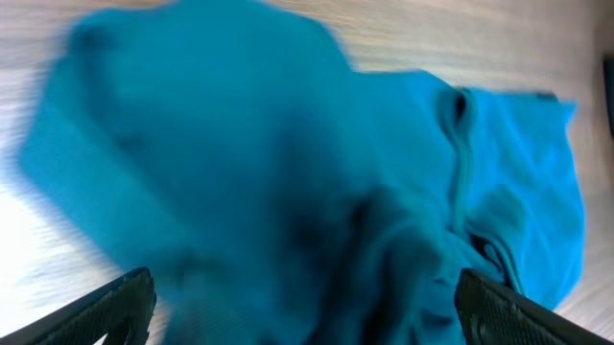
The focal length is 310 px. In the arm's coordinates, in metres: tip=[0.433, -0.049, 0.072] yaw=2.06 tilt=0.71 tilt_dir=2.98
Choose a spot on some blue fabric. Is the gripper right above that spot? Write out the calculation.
Blue fabric: pixel (305, 183)
Spot straight below the gripper: (244, 252)
Error right in the image ≈ 0.027 m
Error up in the image ≈ 0.034 m
Image right, in the arm's axes = (cos(yaw), sin(yaw)) = (cos(2.06), sin(2.06)) = (-0.470, 0.883)
Image up, in the arm's axes = (-sin(yaw), cos(yaw)) = (-0.883, -0.470)
Move = error right · image right + error up · image up = 0.027 · (-0.470, 0.883) + 0.034 · (-0.883, -0.470) = (-0.043, 0.008) m
Goal = tip + move = (0.433, -0.049) + (-0.043, 0.008) = (0.390, -0.041) m
Distance to move = √((-0.043)² + 0.008²) = 0.044 m
Lined up (within 0.02 m)? 0.044 ≥ 0.02, so no
